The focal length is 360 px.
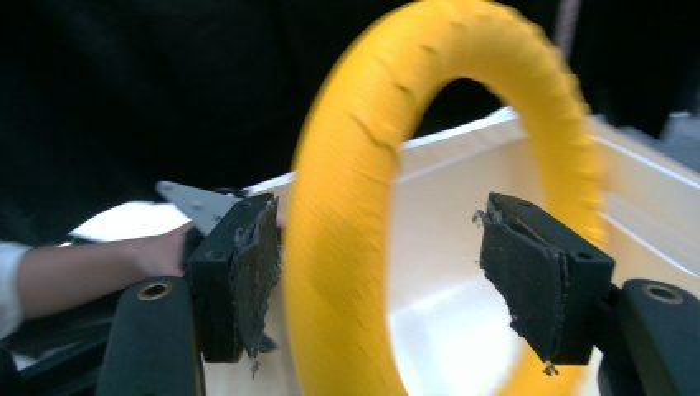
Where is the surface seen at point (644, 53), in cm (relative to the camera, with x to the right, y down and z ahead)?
(95.0, -46.4, 114.7)

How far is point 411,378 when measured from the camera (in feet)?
0.994

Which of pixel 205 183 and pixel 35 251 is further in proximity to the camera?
pixel 205 183

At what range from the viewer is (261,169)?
143.5 centimetres

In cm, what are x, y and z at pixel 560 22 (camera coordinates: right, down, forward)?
(72.1, -59.9, 121.6)

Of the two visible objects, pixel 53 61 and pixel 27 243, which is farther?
pixel 27 243

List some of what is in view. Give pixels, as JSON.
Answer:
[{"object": "ring", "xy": [339, 248]}]

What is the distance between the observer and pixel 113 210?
1.418m

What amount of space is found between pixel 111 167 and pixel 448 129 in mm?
1276

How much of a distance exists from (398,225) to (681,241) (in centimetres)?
19.3

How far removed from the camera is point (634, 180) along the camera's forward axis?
25.7 cm

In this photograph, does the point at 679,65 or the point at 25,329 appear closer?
the point at 25,329

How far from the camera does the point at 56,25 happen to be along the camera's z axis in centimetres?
96.9

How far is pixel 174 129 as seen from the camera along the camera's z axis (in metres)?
1.231

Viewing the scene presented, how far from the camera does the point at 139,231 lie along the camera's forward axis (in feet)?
4.626

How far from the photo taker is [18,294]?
16.79 inches

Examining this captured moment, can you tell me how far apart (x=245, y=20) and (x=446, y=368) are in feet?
3.636

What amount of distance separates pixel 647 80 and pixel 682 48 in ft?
0.375
